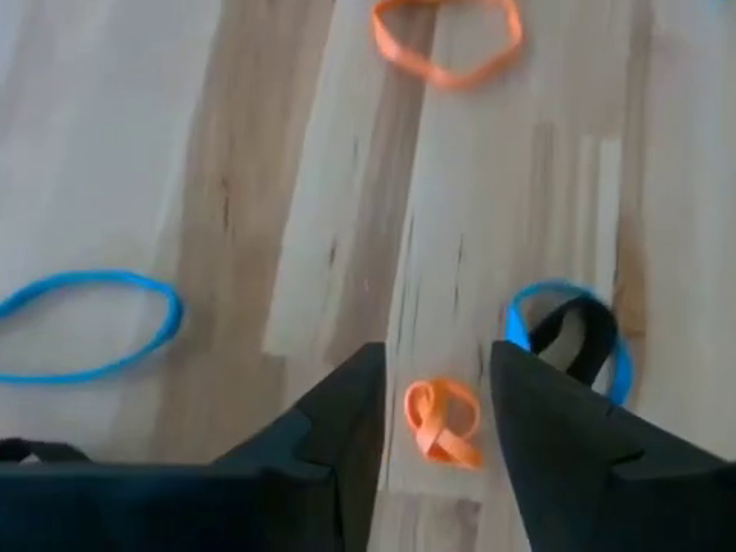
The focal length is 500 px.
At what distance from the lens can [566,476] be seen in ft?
0.22

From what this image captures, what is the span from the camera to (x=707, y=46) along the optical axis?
8.61 inches

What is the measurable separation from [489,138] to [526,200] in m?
0.03

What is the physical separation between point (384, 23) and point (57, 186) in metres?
0.14

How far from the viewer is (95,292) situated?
0.593 feet

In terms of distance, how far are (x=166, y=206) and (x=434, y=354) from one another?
4.48 inches

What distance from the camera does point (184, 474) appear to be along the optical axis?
35 mm

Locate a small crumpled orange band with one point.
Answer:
(440, 422)

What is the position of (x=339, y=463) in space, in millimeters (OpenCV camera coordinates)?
(-3, 22, 59)

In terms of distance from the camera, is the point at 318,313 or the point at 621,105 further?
the point at 621,105

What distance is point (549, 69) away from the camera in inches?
8.29

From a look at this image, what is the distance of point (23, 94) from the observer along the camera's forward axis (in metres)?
0.19

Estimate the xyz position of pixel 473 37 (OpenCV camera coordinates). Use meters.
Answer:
(0.045, -0.102, 0.211)

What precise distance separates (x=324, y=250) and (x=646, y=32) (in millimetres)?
178

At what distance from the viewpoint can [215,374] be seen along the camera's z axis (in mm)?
178

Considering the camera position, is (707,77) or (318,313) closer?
(318,313)

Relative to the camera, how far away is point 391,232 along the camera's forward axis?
0.19 m

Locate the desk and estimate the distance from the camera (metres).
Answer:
[121,170], 0.190 metres

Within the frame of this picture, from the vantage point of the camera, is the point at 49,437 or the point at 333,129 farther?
the point at 333,129
